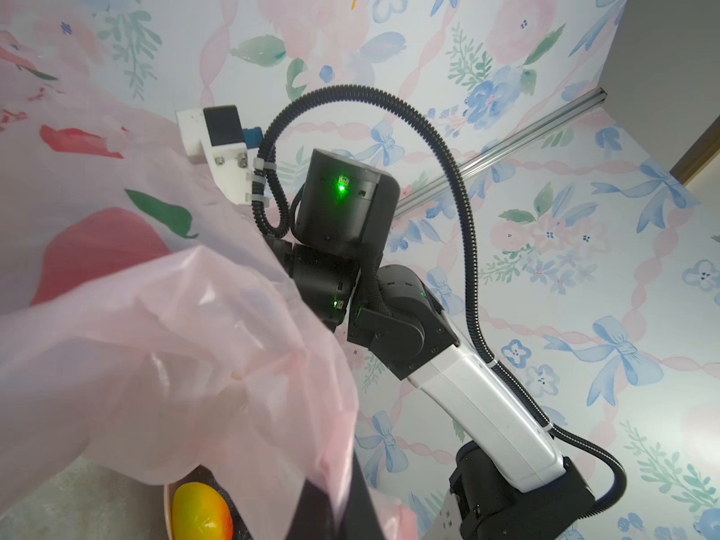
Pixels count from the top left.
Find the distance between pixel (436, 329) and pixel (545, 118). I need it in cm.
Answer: Approx. 90.4 centimetres
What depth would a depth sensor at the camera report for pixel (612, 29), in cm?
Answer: Approx. 74.6 centimetres
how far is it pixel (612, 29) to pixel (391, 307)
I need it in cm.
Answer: Approx. 91.7 centimetres
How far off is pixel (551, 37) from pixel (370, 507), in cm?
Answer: Approx. 92.0 centimetres
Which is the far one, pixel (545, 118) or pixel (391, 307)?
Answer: Pixel (545, 118)
